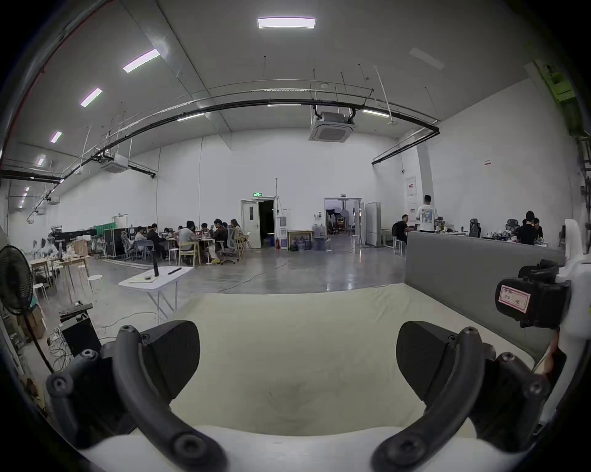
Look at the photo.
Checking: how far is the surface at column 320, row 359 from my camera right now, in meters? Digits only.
0.66
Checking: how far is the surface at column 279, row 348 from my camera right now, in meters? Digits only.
0.75
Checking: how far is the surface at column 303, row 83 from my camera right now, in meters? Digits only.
3.81
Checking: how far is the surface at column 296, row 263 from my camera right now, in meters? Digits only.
4.61
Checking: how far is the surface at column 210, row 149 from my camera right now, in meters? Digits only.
6.52
